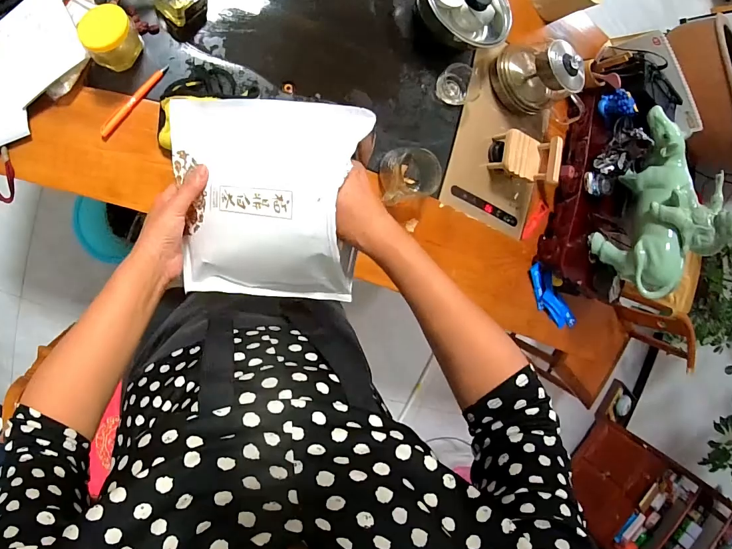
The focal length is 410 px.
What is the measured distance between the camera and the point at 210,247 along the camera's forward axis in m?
0.43

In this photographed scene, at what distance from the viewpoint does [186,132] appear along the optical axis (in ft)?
1.38

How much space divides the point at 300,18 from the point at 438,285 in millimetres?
491

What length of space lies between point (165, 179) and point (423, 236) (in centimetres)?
41.9

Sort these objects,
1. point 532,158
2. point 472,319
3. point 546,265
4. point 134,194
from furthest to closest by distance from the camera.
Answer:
point 546,265
point 532,158
point 134,194
point 472,319

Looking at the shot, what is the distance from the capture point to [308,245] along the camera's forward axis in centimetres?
38.4

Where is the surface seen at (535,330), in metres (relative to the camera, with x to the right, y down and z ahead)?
(0.375, 0.115, 0.833)

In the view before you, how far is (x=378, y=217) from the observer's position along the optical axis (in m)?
0.38

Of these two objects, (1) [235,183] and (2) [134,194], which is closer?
(1) [235,183]

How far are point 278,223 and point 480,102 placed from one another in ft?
1.62

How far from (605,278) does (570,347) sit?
225mm

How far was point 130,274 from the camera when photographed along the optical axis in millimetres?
371

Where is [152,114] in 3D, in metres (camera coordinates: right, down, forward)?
(-0.299, -0.241, 0.507)

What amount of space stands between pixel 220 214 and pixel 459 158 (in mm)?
448

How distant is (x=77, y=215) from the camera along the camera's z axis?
0.91 m

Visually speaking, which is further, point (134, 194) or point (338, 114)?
point (134, 194)

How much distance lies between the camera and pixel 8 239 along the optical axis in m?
1.02

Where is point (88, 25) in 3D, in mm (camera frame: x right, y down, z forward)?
(-336, -342, 371)

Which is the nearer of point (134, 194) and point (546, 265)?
point (134, 194)

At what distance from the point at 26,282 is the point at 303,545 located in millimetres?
1402

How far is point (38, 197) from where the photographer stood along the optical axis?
1.05 metres

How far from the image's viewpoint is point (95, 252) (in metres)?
0.98

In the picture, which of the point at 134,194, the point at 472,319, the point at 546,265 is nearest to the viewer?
the point at 472,319
